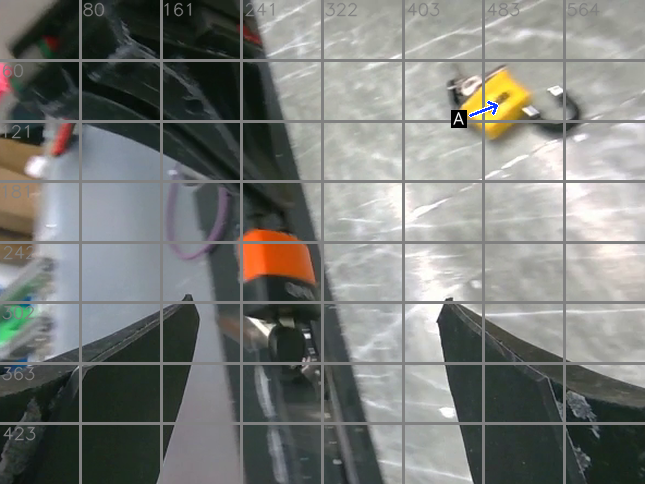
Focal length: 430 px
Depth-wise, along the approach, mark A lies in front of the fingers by 248mm.
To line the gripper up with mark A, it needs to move 141mm to the right.
